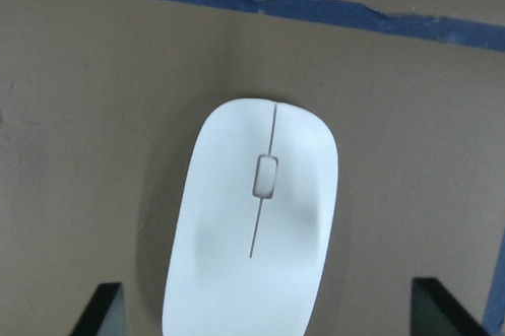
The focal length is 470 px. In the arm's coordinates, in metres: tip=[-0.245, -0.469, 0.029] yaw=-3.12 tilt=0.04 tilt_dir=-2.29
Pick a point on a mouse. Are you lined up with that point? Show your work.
Mouse: at (253, 227)
Going straight down, the gripper lands at: (260, 272)
Gap right in the image ~ -0.003 m
Gap up in the image ~ 0.017 m
Image right, in the arm's axes = (cos(yaw), sin(yaw)) = (cos(-3.12), sin(-3.12)) = (-1.000, -0.022)
Image up, in the arm's axes = (-sin(yaw), cos(yaw)) = (0.022, -1.000)
Move = gap right * image right + gap up * image up = -0.003 * (-1.000, -0.022) + 0.017 * (0.022, -1.000) = (0.003, -0.017) m
Goal = tip + move = (-0.245, -0.469) + (0.003, -0.017) = (-0.242, -0.486) m
Distance to move = sqrt(0.003**2 + (-0.017)**2) = 0.017 m
Lined up (within 0.02 m)? 0.017 < 0.02, so yes
